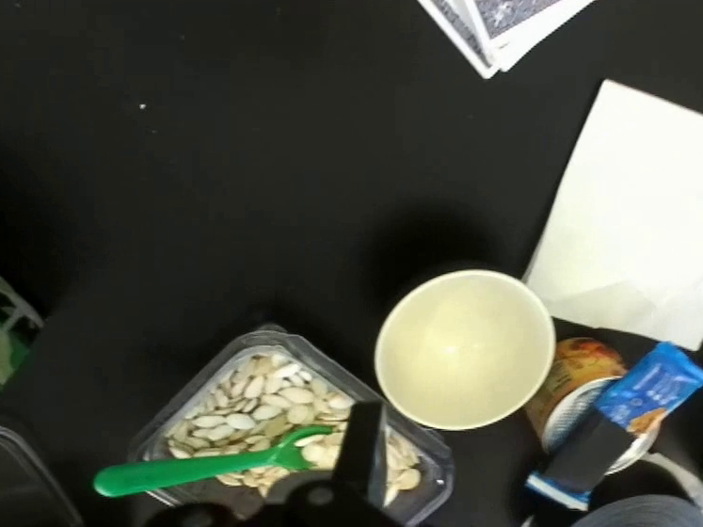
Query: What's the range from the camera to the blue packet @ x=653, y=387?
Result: The camera is 46.7 centimeters from the blue packet @ x=653, y=387.
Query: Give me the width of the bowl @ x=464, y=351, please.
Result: About 11.5 centimeters, judging by the image.
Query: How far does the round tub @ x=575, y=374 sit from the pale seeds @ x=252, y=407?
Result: I'd say 21.8 centimeters.
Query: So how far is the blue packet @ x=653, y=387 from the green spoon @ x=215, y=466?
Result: Straight line: 29.0 centimeters.
